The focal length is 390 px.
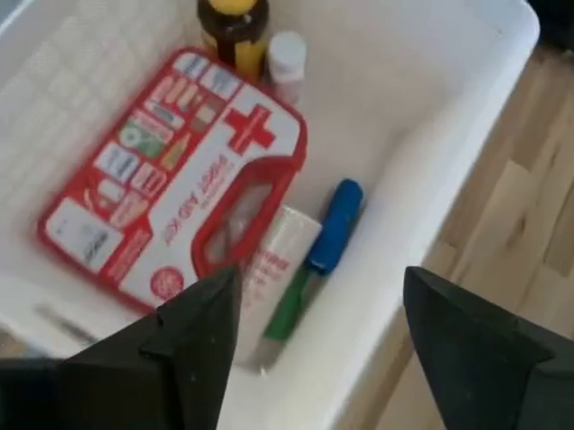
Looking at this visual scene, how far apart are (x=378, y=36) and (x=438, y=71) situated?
66mm

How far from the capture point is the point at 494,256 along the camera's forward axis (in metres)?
0.472

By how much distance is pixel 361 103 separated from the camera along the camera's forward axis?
0.469m

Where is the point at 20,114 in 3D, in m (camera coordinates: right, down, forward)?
(-0.188, -0.072, 0.275)

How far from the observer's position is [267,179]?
38.2 centimetres

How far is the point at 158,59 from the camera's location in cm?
37.7

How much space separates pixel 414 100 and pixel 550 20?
0.284 m

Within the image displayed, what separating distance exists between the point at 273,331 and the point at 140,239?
0.159 m

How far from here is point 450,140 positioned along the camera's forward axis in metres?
0.304

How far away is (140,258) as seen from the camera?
0.339 meters

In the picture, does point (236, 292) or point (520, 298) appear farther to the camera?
point (520, 298)

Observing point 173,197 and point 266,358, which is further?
point 266,358

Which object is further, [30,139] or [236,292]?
[30,139]

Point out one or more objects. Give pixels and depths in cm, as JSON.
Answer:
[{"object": "small white bottle", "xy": [287, 54], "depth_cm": 39.2}, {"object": "amber yellow-capped bottle", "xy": [233, 22], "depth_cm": 36.2}, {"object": "red first-aid case", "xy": [172, 179], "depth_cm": 35.5}]

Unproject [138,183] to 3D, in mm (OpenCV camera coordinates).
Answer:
(-134, -29, 351)

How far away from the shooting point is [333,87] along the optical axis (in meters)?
0.473

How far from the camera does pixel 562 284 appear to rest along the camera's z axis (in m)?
0.472

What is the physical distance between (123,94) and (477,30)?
311 mm
